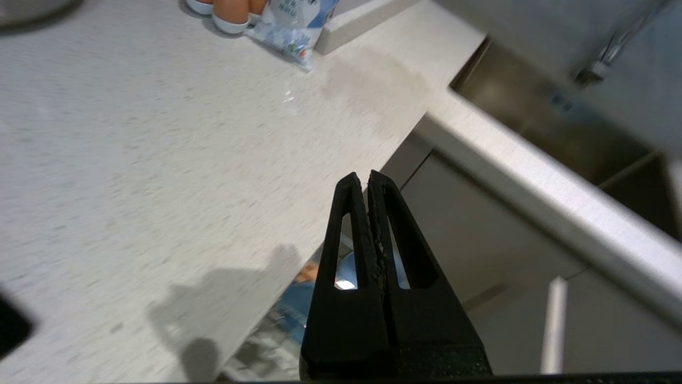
The spot at x=473, y=305: more than 40 centimetres from the lens or not? Answer in JSON.
=> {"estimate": true}
The spot at x=462, y=292: more than 130 centimetres from the lens or not? Answer in JSON.
=> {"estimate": false}
The spot at x=411, y=193: more than 100 centimetres from the lens or not? Answer in JSON.
=> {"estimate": false}
